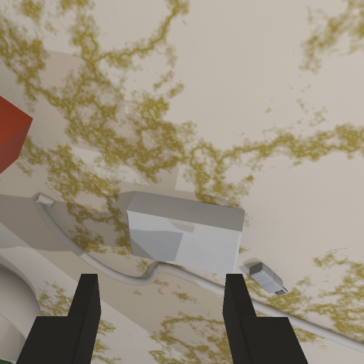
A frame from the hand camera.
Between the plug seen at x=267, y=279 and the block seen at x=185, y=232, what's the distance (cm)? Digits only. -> 6.7
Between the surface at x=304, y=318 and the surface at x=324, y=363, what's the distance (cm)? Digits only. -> 5.9
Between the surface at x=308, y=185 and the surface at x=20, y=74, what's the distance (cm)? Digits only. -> 16.5
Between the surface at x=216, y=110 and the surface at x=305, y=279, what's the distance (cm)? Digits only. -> 12.8
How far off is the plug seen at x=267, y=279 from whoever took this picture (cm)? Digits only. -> 21.4
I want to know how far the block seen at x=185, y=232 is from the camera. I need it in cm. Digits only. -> 18.8
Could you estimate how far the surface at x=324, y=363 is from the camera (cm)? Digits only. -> 26.9
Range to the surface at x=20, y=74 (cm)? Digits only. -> 17.5
